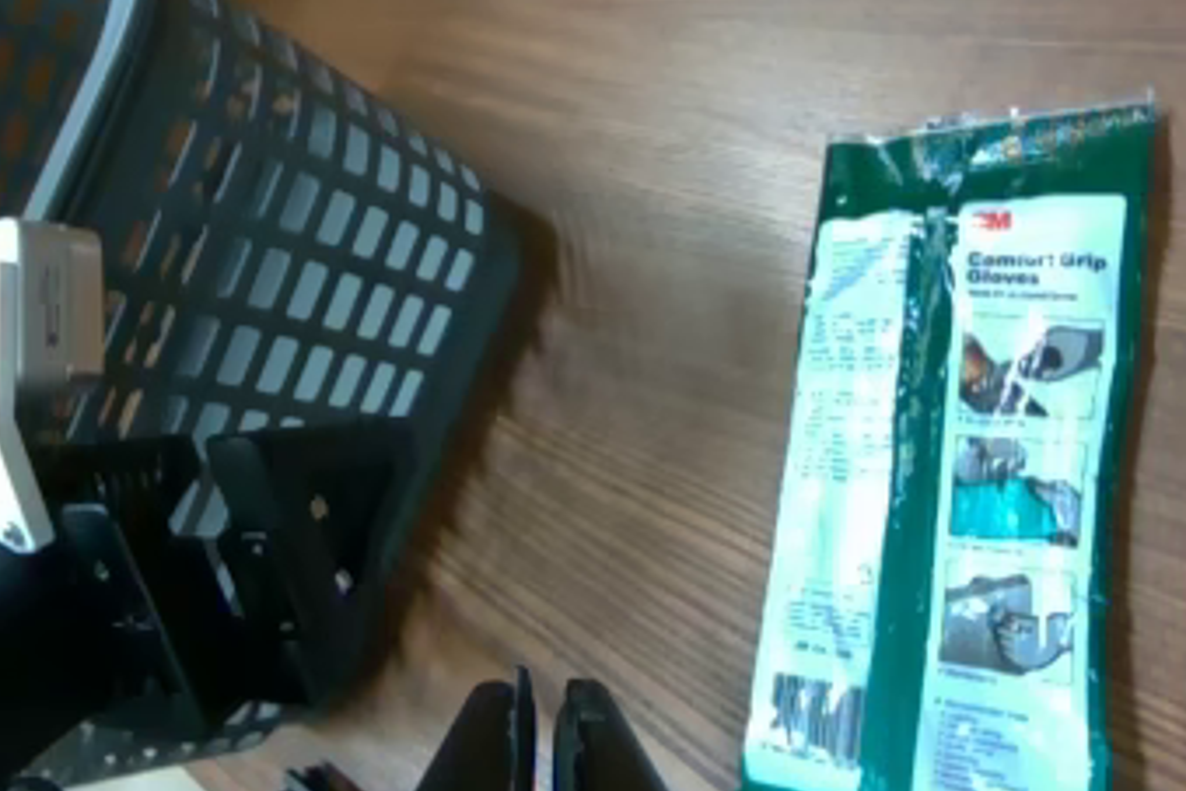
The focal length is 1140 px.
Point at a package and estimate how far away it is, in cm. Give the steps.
Pixel: (921, 750)
Endpoints: (785, 481), (1113, 504)
Size in the image = sqrt((1113 - 785)^2 + (504 - 481)^2) = 329 px
True size: about 12.3 cm
Distance from the camera = focal length * true size / size in the image = 1140 * 12.3 / 329 = 42.6 cm
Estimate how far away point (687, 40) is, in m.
0.593
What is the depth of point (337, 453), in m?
0.290
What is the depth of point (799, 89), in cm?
54.1
